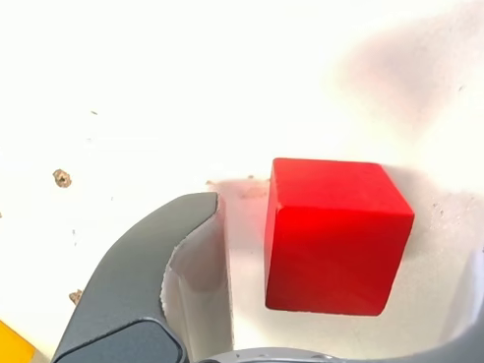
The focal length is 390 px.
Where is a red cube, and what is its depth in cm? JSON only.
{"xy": [338, 221], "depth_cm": 10.8}
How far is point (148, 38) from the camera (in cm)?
12.7
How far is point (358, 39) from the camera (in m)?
0.122
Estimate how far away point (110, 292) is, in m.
0.084
